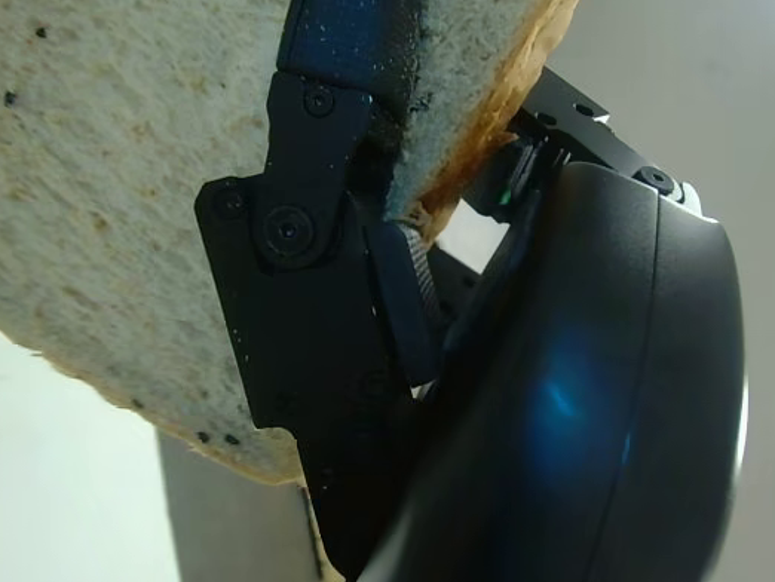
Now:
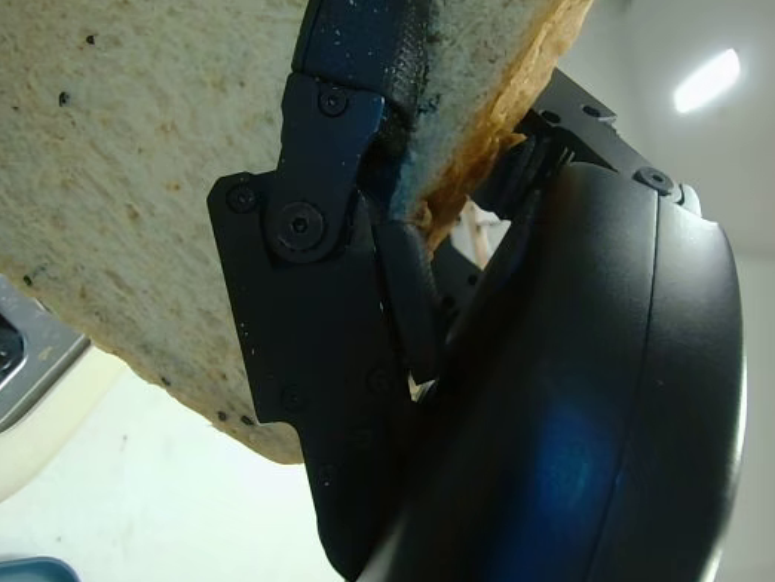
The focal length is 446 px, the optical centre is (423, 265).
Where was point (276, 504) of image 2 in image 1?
[103, 525]
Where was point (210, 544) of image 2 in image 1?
[15, 552]
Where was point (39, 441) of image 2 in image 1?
out of view
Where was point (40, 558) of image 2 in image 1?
out of view
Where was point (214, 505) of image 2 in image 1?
[25, 513]
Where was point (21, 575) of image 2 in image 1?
out of view
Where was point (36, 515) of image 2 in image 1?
out of view
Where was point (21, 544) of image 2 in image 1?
out of view
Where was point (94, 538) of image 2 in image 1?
out of view
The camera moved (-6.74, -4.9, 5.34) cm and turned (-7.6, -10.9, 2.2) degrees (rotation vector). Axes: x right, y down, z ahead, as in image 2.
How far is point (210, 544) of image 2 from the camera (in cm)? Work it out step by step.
Match in image 1: (15, 552)
Lens distortion: too large to triangulate
Depth ≈ 39.5 cm
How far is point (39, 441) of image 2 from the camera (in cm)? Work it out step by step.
Match in image 1: out of view, so can't triangulate
Depth ≈ 13.4 cm
